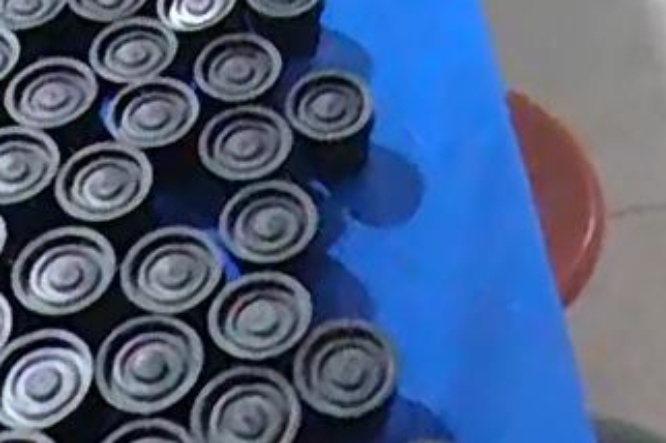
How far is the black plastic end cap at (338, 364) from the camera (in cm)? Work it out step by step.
Opposite edges: (292, 370), (398, 370)
Physical size: about 3.8 cm
Apparent size = 398 - 292 = 106 px
Focal length: about 1150 px
Distance = focal length * physical size / apparent size = 1150 * 3.8 / 106 = 41.2 cm
